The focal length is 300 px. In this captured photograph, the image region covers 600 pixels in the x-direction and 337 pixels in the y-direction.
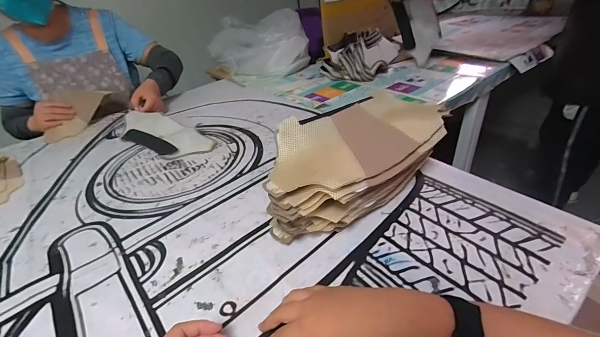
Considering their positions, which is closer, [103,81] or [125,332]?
[125,332]

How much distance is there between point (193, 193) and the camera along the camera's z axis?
0.60m

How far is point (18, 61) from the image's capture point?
3.512ft

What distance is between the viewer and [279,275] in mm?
415

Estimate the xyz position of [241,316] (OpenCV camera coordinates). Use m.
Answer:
(-0.073, 0.186, 0.374)

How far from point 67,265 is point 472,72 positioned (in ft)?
4.36

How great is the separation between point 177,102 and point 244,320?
94.7 centimetres

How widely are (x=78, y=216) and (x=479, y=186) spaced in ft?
2.48

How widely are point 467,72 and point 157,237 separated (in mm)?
1195

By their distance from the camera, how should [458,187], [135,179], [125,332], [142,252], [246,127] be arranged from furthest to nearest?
[246,127] → [135,179] → [458,187] → [142,252] → [125,332]

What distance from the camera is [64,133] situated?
37.33 inches

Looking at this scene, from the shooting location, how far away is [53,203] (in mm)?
636

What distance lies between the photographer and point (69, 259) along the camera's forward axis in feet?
1.61

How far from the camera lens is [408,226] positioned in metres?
0.47

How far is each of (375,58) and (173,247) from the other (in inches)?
37.70

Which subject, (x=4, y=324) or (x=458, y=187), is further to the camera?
(x=458, y=187)

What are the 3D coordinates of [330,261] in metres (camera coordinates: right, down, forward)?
(0.043, 0.132, 0.425)

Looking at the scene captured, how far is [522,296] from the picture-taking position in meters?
0.35

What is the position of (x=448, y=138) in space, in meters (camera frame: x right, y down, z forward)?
(0.624, -0.127, 1.254)

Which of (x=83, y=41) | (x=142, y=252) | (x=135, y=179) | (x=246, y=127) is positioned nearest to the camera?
(x=142, y=252)

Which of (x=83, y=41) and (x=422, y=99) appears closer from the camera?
(x=422, y=99)

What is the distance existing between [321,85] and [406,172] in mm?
630

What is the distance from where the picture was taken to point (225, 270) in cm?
43.6
